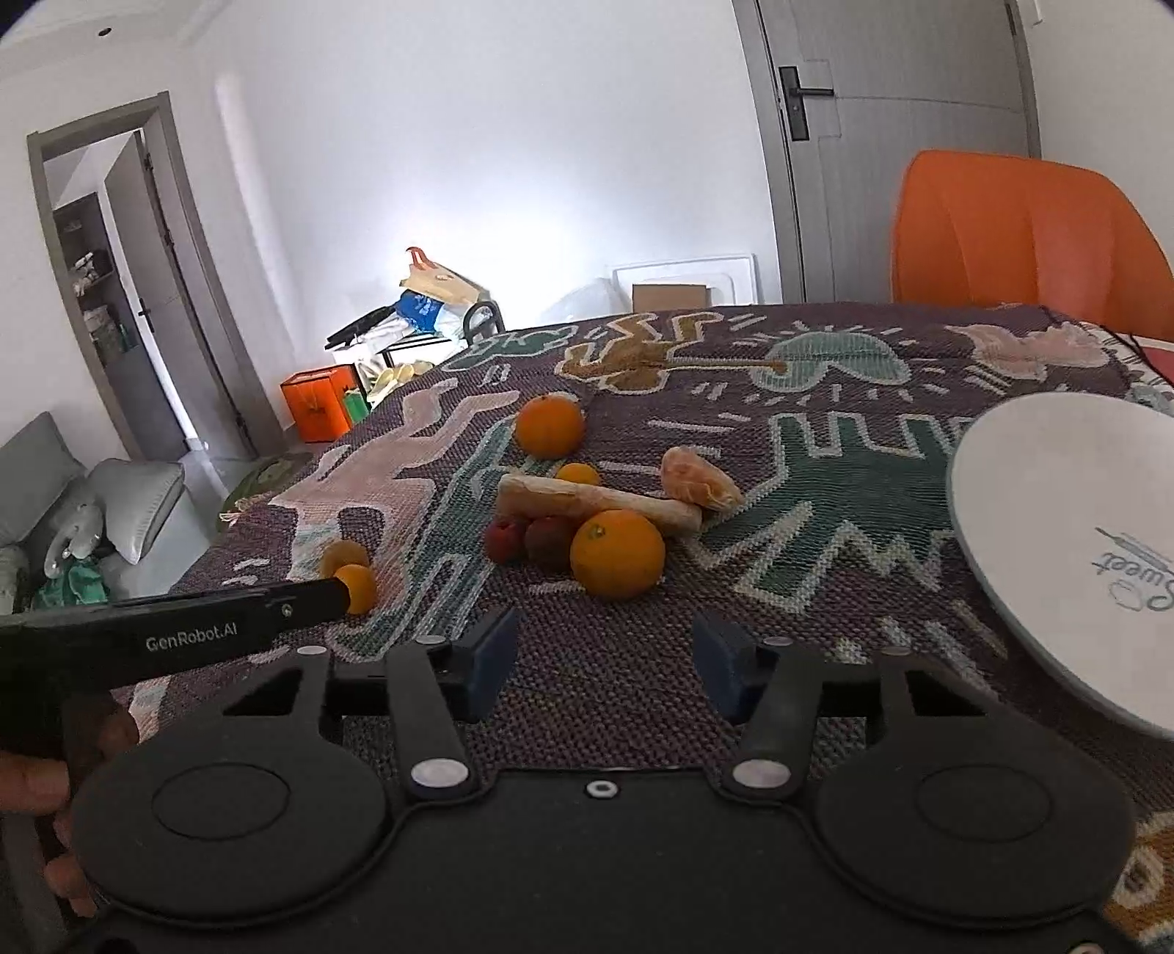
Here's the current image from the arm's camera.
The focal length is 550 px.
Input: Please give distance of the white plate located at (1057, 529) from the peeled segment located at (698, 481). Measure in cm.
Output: 17.0
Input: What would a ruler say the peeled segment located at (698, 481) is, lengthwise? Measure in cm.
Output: 4.0
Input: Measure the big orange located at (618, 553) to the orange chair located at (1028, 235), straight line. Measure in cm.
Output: 76.3
